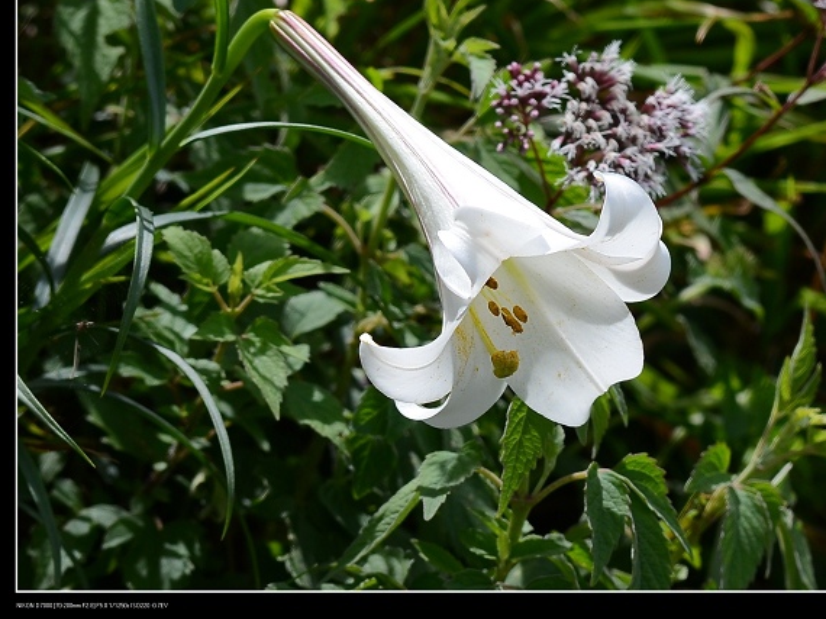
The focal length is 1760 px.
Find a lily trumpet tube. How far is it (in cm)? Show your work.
Pixel: (500, 271)
Edges: (280, 13), (602, 393)
Span in pixels = √((602 − 280)² + (393 − 13)²) = 498 px
Real span ≈ 14.5 cm
Distance = focal length × real span ÷ span in pixels = 1760 × 14.5 ÷ 498 = 51.2 cm
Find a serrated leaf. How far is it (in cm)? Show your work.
Pixel: (605, 515)
Edges: (594, 584), (606, 470)
Span in pixels = √((606 − 594)² + (584 − 470)²) = 115 px
Real span ≈ 3.5 cm
Distance = focal length × real span ÷ span in pixels = 1760 × 3.5 ÷ 115 = 53.6 cm
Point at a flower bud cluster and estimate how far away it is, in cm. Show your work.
Pixel: (605, 119)
Edges: (493, 92), (700, 144)
Span in pixels = √((700 − 493)² + (144 − 92)²) = 213 px
Real span ≈ 7.0 cm
Distance = focal length × real span ÷ span in pixels = 1760 × 7.0 ÷ 213 = 57.8 cm
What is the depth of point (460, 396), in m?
0.510
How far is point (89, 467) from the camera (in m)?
0.639
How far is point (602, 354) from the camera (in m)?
0.523
